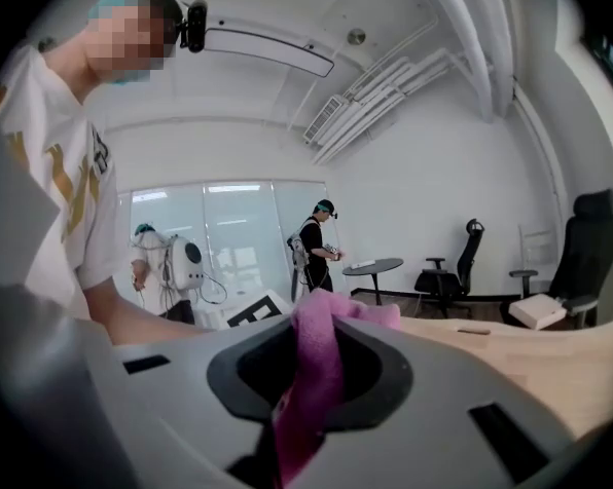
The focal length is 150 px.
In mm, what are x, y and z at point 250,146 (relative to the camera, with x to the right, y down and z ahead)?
(-959, -1645, 2272)

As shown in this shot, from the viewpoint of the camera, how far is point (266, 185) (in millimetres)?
2410

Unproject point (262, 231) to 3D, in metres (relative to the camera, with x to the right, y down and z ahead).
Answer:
(-0.665, -0.193, 2.314)

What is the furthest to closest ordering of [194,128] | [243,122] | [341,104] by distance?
[243,122] > [194,128] > [341,104]

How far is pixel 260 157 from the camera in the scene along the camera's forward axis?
7.728ft

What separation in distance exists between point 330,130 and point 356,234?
1.817 m

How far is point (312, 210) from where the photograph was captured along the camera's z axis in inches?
107.93

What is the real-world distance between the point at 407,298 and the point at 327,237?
166.7 cm

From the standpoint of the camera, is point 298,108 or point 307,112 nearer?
point 298,108

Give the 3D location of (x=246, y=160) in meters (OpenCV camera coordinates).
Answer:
(-0.983, -1.345, 2.238)

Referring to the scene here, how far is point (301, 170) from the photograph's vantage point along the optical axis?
269.5 centimetres

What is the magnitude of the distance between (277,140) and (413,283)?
329.0 cm

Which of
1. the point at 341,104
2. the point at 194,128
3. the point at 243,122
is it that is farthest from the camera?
the point at 243,122

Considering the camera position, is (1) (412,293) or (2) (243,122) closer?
(1) (412,293)

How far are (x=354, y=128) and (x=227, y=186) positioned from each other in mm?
2102

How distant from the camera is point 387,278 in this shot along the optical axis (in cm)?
230.2

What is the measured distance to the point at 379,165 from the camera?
2113mm

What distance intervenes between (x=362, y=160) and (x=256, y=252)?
2293 millimetres

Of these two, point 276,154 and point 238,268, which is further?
point 276,154

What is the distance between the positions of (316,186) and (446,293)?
2589mm

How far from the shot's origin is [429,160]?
1.464m

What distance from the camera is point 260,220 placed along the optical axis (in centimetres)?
231.5

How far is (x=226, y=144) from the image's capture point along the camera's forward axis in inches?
82.23
